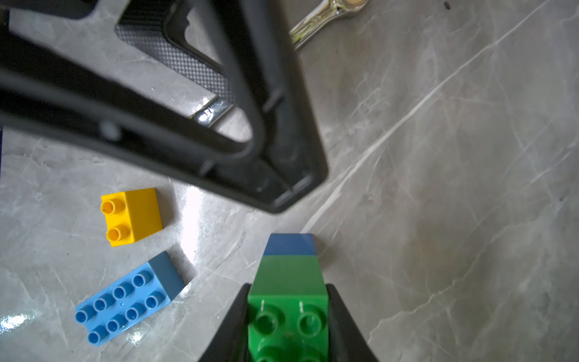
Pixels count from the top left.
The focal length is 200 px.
### Teleop here, how wide is the lego located at column 151, row 285 so I can set the jaws? Tell me briefly.
Approximately 3.1cm.

### how far away is the lego located at column 151, row 285 from the camera in this shot
Answer in a sentence.
That's 14.2cm.

